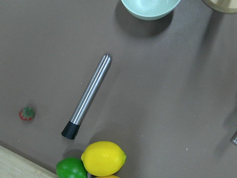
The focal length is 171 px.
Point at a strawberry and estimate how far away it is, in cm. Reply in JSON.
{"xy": [26, 113], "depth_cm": 39.6}
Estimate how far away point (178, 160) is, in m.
0.365
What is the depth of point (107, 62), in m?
0.386
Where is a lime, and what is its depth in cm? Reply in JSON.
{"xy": [72, 167], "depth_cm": 35.2}
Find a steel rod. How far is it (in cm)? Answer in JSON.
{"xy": [87, 97], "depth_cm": 38.3}
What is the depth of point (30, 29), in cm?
43.8
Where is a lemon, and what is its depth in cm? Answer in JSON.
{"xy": [103, 158], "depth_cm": 33.1}
